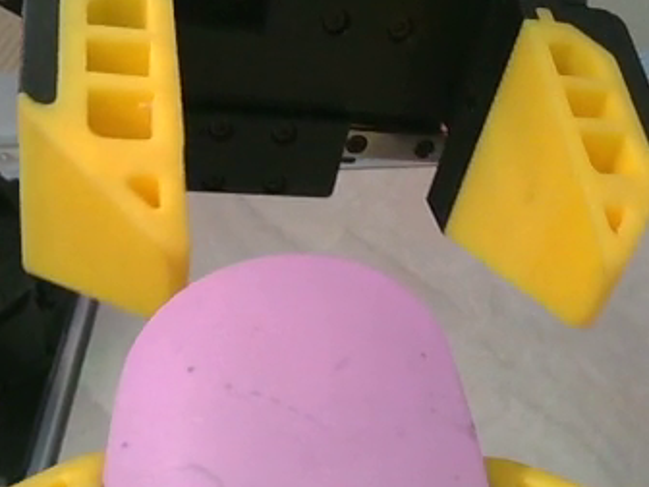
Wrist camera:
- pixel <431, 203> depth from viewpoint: 185 mm.
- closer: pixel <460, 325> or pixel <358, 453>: Pixel <358, 453>.
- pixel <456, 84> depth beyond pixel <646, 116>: 38 mm.
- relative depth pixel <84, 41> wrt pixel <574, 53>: -32 mm.
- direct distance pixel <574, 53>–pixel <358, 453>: 107 mm.
